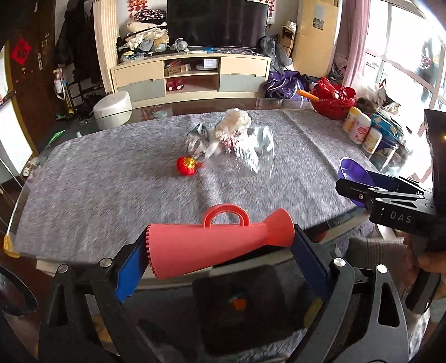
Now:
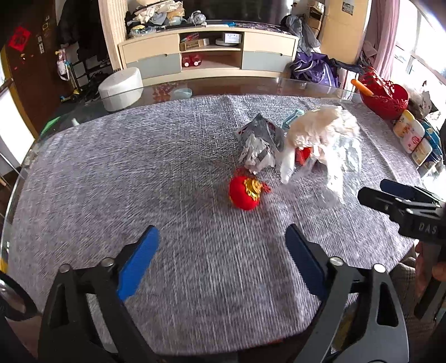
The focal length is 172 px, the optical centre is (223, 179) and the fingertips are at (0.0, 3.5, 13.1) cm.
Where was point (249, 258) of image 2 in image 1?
[185, 201]
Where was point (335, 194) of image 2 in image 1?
[249, 167]
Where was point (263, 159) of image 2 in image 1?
[197, 148]
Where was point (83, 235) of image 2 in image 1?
[89, 197]
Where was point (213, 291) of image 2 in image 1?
[163, 218]
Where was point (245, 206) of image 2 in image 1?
[183, 173]
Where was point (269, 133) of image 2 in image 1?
[200, 131]
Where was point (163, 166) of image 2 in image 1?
[143, 158]
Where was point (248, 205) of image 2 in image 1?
[185, 172]
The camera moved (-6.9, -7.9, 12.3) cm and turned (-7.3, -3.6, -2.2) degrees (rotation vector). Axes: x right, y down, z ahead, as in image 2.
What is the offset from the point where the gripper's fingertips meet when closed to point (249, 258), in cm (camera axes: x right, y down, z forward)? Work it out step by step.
Match in image 1: (185, 201)
Lens distortion: too large to triangulate
Estimated depth ≈ 15.3 cm
Right of the camera ≈ 2.5 cm
Down from the camera ≈ 7.6 cm
Offset = (right, down, depth) − fingertips = (2.5, 7.6, 15.3) − (0.0, 3.5, 13.1) = (2.5, 4.1, 2.2) cm
Would the fingertips close on that exact spot? no
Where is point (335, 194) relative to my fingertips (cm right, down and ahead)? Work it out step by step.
Match in image 1: (249, 167)
Lens distortion: too large to triangulate
Estimated depth ≈ 17.9 cm
Right of the camera ≈ 13.7 cm
Down from the camera ≈ 1.8 cm
Offset = (right, down, depth) − fingertips = (13.7, 1.8, 17.9) − (0.0, 3.5, 13.1) = (13.7, -1.7, 4.8) cm
Would the fingertips close on that exact spot? no
